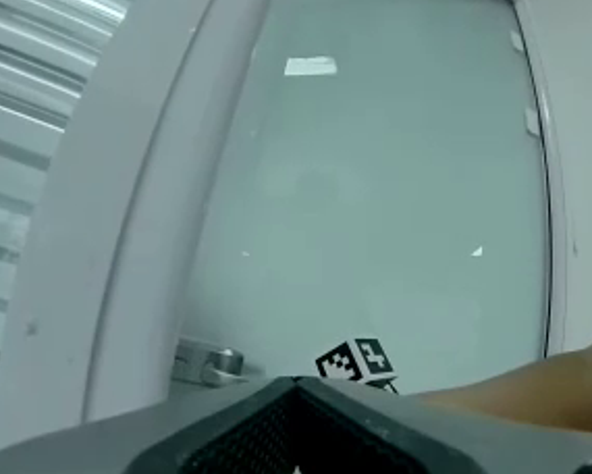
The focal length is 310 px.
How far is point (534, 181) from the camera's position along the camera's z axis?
77.4cm

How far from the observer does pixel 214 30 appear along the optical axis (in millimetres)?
202

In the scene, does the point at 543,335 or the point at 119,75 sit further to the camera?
the point at 543,335

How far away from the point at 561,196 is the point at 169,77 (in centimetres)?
110.3

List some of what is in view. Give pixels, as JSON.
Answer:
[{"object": "handle", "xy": [204, 364]}]

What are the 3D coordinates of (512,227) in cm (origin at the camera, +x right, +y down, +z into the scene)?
(51.2, -2.0, 66.4)

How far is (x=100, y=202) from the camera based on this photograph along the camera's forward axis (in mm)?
158

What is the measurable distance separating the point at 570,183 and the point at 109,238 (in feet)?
4.071

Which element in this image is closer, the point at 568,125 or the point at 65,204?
the point at 65,204

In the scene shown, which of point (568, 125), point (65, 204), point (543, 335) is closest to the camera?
point (65, 204)

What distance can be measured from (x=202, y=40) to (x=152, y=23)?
1.45 inches

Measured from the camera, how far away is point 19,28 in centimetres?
13.6

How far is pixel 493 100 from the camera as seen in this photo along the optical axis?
2.290 feet

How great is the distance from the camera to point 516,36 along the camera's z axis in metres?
0.888

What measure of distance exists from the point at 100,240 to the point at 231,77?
5.70 inches

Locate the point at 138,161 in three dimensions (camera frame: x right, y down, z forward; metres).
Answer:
(-0.094, -0.045, 0.171)

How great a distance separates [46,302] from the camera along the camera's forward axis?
0.448 ft

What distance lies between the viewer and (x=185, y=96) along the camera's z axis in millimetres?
189
